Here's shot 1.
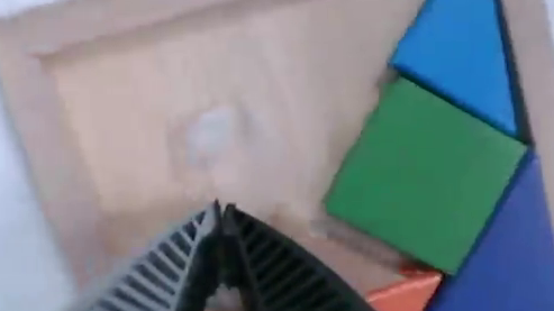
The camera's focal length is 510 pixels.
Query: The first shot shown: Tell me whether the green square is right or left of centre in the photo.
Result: right
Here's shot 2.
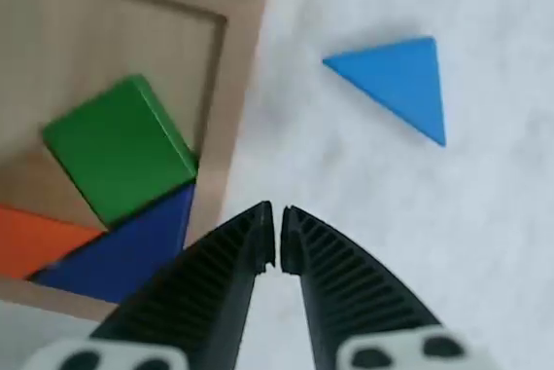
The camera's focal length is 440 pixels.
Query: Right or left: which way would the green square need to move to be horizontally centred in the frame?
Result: right
